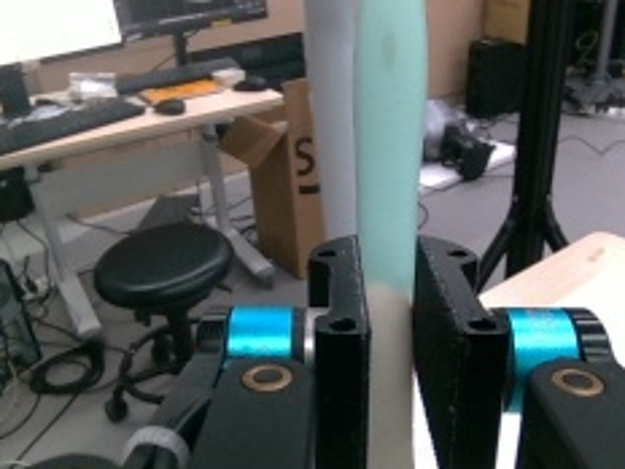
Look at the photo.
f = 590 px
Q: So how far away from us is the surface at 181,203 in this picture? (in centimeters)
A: That's 250 cm.
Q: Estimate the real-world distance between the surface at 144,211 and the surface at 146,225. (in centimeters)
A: 13 cm
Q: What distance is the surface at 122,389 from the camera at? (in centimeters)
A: The depth is 151 cm.
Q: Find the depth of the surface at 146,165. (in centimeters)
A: Approximately 206 cm.
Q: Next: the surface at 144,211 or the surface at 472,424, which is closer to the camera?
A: That's the surface at 472,424.
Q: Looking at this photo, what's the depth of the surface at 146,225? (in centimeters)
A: Depth: 242 cm.
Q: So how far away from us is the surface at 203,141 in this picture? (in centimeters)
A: I'd estimate 208 cm.
